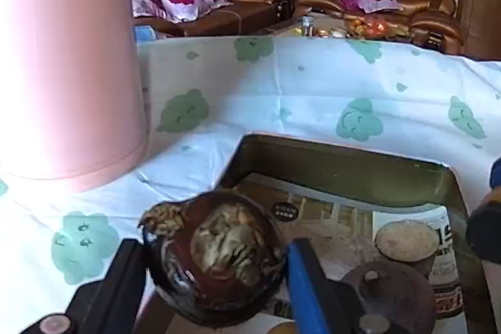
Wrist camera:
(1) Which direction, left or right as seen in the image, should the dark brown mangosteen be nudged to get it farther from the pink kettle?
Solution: right
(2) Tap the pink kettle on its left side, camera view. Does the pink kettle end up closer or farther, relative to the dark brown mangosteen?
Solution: closer
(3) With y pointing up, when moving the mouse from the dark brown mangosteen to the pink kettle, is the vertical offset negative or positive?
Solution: positive
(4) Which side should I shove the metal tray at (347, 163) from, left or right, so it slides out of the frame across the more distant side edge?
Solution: right
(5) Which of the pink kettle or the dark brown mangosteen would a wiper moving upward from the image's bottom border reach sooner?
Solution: the dark brown mangosteen
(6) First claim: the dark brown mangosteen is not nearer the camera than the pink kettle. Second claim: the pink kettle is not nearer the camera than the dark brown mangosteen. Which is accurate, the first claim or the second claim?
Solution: the second claim
